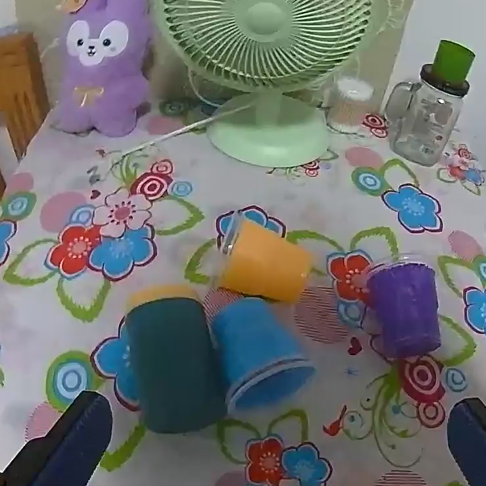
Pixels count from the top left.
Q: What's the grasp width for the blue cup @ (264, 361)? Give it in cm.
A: About 6.2 centimeters across.
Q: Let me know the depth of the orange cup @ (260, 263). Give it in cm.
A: I'd estimate 34.8 centimeters.
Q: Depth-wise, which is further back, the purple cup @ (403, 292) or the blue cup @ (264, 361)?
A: The purple cup is more distant.
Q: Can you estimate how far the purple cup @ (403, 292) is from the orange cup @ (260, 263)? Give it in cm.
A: It's about 12.8 centimeters.
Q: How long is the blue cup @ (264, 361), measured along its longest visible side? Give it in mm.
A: Roughly 93 millimeters.
